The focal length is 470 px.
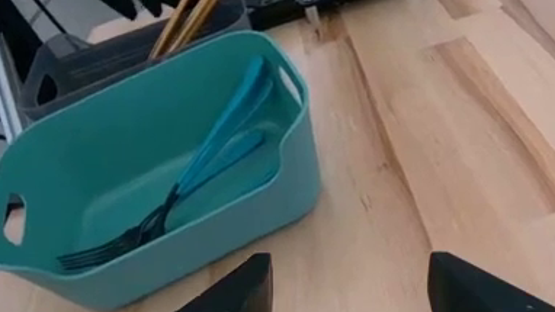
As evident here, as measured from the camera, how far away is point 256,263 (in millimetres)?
96

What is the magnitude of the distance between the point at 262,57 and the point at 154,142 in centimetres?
11.0

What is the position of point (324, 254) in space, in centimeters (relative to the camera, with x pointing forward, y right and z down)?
(28.4, 2.9, 6.1)

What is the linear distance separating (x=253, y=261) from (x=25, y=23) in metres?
0.523

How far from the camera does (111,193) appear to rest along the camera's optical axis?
38.6 cm

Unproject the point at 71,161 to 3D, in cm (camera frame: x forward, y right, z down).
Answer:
(36.5, -15.4, 0.5)

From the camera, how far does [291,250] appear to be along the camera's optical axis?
0.968 feet

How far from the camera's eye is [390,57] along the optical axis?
414 mm

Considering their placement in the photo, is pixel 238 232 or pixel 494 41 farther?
pixel 494 41

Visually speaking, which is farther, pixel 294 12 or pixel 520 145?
pixel 294 12

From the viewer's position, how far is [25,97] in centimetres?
40.0

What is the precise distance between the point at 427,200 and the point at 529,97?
0.115 m

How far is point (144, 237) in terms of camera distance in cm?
33.8

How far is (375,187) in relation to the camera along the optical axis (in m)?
0.310

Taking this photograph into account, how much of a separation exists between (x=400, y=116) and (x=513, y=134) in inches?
3.26

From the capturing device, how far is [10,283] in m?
0.361

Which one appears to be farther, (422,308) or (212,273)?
(212,273)

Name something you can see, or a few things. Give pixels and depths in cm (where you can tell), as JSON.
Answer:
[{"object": "teal-blue cutlery", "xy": [223, 135], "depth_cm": 34.4}, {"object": "dark fork", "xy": [121, 244]}, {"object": "teal tray", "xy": [144, 171], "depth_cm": 38.8}]
